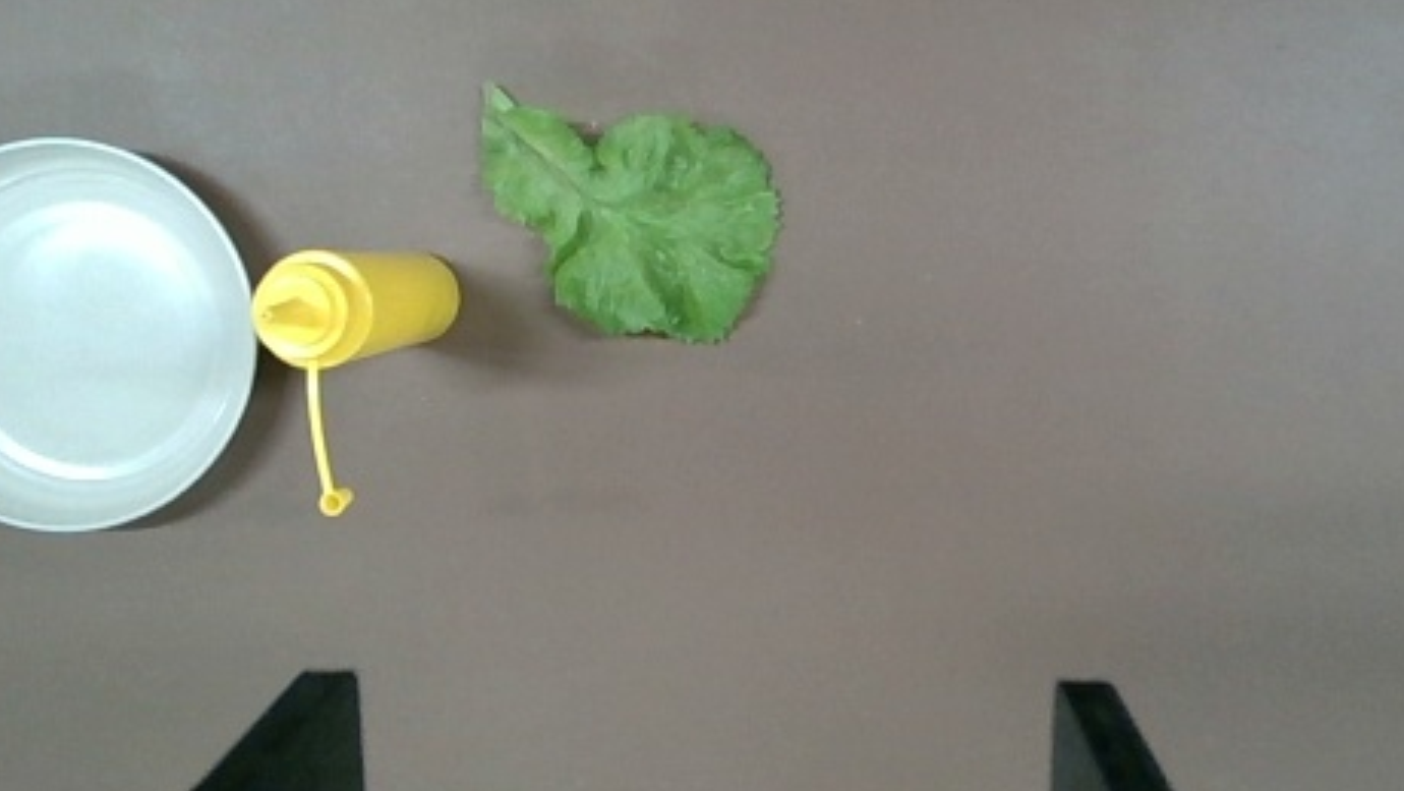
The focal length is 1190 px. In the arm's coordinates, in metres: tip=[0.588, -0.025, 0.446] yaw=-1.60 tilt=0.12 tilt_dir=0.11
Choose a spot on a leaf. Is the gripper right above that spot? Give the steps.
Leaf: at (654, 218)
Going straight down, the gripper lands at: (781, 395)
Gap right in the picture ≈ -0.063 m
Gap up in the picture ≈ 0.092 m
Picture right, in the arm's axes = (cos(yaw), sin(yaw)) = (cos(-1.60), sin(-1.60)) = (-0.029, -1.000)
Picture up, in the arm's axes = (-sin(yaw), cos(yaw)) = (1.000, -0.029)
Move = gap right · picture right + gap up · picture up = -0.063 · (-0.029, -1.000) + 0.092 · (1.000, -0.029) = (0.094, 0.060) m
New position = tip + move = (0.588, -0.025) + (0.094, 0.060) = (0.682, 0.035) m
Distance to move = √(0.094² + 0.060²) = 0.112 m
Lined up (within 0.02 m)? 0.112 ≥ 0.02, so no
